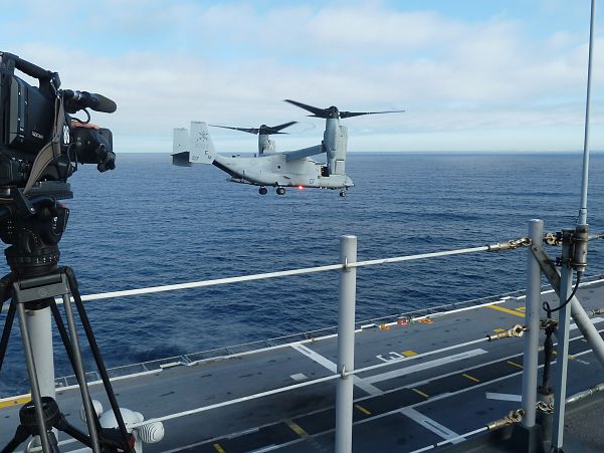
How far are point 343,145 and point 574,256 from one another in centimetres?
4536

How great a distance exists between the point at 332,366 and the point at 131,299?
26759mm

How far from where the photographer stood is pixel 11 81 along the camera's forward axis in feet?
6.51

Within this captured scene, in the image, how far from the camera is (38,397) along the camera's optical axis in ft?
6.93

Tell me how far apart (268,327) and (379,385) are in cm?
1862

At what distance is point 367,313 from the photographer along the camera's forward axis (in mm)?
37369

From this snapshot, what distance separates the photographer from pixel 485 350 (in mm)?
18548

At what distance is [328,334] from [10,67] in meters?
24.1

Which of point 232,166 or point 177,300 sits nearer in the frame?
point 177,300

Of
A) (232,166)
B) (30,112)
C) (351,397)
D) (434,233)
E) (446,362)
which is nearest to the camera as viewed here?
(30,112)

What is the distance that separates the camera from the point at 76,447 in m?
12.0

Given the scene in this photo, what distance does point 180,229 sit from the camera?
225 feet

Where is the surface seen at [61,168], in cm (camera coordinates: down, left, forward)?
(-28, 114, 238)

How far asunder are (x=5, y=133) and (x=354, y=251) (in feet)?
6.66

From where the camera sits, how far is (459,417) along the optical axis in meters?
13.2

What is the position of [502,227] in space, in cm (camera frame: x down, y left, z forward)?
(14, -2656, 6788)

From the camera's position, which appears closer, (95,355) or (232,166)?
(95,355)

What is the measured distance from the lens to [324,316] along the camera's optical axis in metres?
37.0

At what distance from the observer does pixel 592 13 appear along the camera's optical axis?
7898 mm

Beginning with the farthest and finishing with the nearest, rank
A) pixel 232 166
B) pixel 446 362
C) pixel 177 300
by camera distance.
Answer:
pixel 232 166 → pixel 177 300 → pixel 446 362

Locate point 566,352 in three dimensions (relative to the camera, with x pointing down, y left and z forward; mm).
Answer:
(1085, -2281, 4444)

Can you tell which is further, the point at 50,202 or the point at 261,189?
the point at 261,189

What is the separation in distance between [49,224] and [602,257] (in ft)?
190
